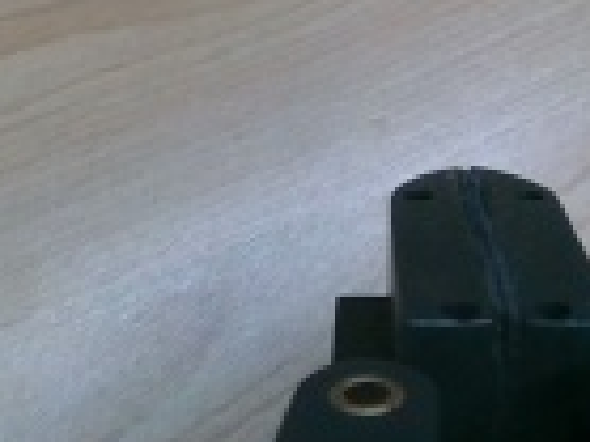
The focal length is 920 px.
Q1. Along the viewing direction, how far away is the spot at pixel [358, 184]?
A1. 14.4 centimetres

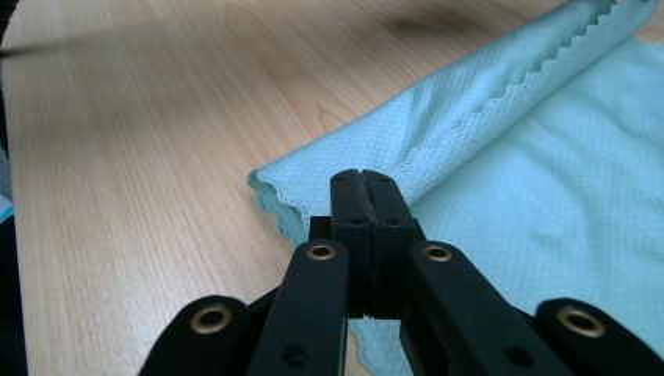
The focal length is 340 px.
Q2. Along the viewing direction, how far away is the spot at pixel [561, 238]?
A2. 12.1 centimetres

